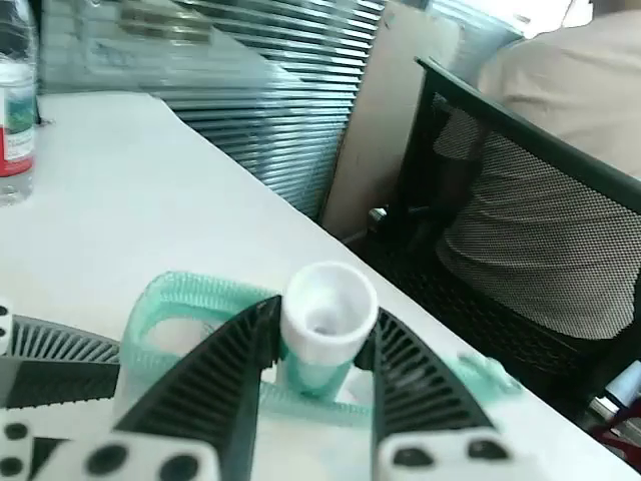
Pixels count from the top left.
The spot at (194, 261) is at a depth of 39.1 cm.
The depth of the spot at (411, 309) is 45.6 cm.
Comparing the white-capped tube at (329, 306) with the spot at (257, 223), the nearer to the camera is the white-capped tube at (329, 306).
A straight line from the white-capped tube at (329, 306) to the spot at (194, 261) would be 29.0 cm long.
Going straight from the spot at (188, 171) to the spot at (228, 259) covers 12.8 cm.
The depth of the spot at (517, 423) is 39.0 cm.
